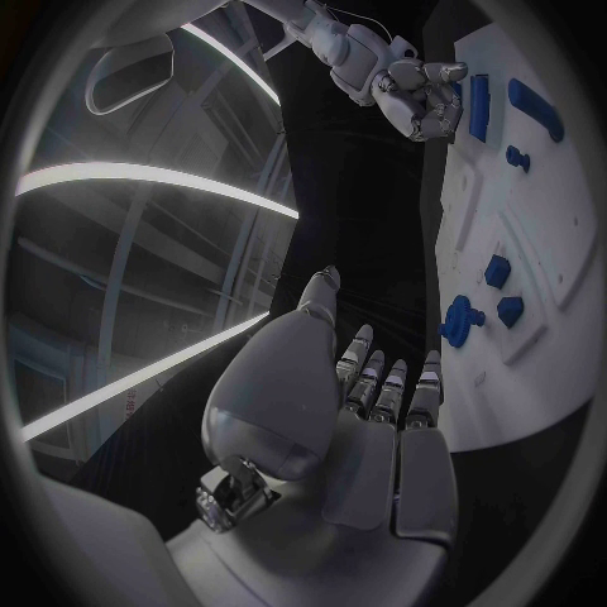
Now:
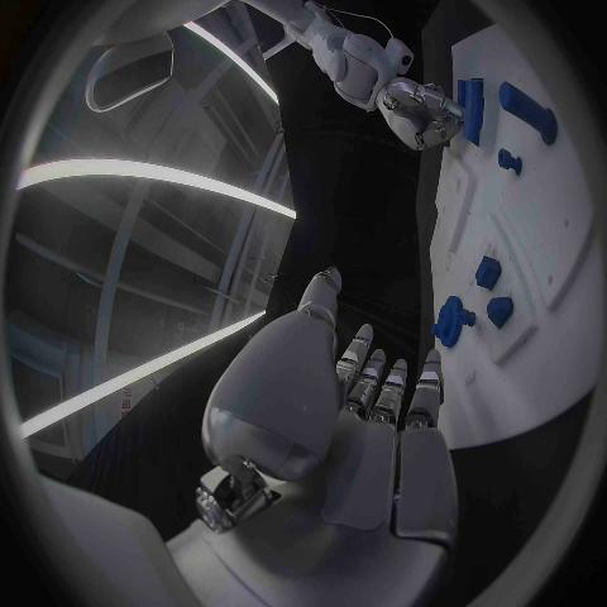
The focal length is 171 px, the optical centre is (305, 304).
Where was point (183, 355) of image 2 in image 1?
[187, 357]
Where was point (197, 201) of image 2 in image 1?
[200, 203]
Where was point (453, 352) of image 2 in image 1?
[461, 352]
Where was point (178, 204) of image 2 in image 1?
[181, 206]
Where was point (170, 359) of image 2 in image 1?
[173, 361]
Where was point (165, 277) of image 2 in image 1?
[168, 279]
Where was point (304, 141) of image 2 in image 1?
[305, 141]
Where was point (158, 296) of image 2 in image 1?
[162, 298]
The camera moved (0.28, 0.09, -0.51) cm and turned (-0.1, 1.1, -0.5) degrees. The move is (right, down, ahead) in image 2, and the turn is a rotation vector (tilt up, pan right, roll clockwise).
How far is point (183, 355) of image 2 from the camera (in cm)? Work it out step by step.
Match in image 1: (187, 357)
Lens distortion: too large to triangulate
Estimated depth ≈ 166.7 cm
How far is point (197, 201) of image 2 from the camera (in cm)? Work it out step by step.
Match in image 1: (200, 203)
Lens distortion: too large to triangulate
Estimated depth ≈ 199.0 cm
